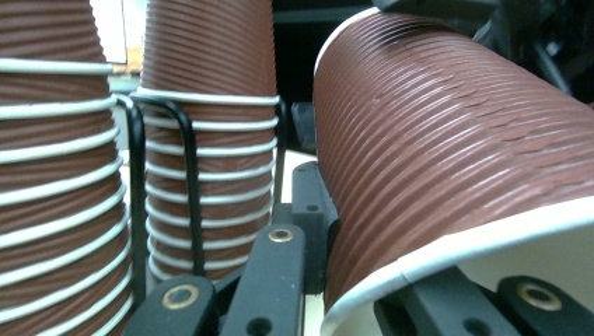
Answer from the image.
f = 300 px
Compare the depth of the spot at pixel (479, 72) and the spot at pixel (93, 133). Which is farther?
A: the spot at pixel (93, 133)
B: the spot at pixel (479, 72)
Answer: A
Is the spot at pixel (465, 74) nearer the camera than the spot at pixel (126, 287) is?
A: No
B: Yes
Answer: B
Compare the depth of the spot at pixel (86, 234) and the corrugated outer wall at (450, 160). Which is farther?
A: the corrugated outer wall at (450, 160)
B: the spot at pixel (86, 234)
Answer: B
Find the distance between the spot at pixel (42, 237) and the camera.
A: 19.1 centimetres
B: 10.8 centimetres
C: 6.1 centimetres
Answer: B
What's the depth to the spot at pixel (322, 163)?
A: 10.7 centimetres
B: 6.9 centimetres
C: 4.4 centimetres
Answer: A
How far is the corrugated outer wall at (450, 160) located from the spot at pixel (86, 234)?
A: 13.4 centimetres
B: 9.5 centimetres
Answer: A
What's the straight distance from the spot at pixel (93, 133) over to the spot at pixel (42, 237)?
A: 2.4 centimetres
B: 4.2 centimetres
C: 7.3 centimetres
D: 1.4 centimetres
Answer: B
